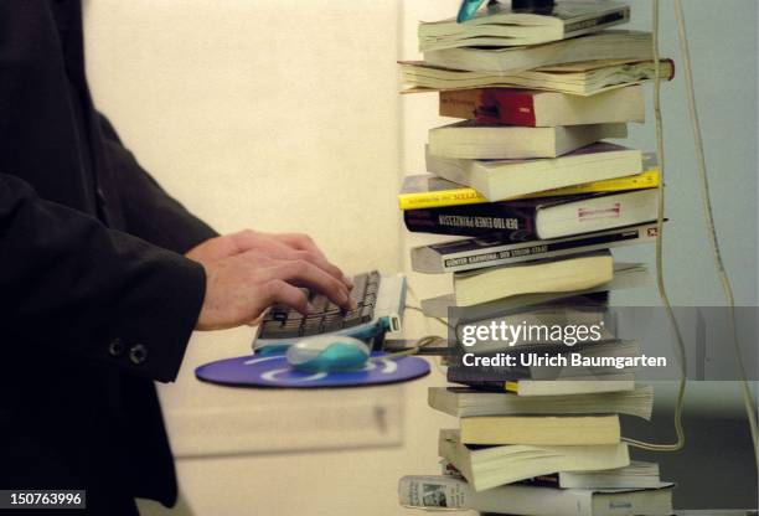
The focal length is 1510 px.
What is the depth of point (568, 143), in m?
1.46
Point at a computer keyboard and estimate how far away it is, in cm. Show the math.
Pixel: (324, 313)
Edges: (258, 335), (378, 290)
Apparent size = √((378 − 258)² + (335 − 290)²) = 128 px
Physical size ≈ 13.6 cm
Distance = focal length × physical size / apparent size = 1510 × 13.6 / 128 = 160.4 cm
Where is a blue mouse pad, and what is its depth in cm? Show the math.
Pixel: (309, 380)
Edges: (195, 372), (428, 372)
Apparent size = 428 − 195 = 233 px
Physical size ≈ 22.4 cm
Distance = focal length × physical size / apparent size = 1510 × 22.4 / 233 = 145.2 cm
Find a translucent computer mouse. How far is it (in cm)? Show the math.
Pixel: (328, 354)
Edges: (287, 355), (368, 352)
Apparent size = √((368 − 287)² + (355 − 352)²) = 81 px
Physical size ≈ 7.8 cm
Distance = focal length × physical size / apparent size = 1510 × 7.8 / 81 = 145.4 cm
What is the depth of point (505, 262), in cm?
147.1
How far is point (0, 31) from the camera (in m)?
1.54
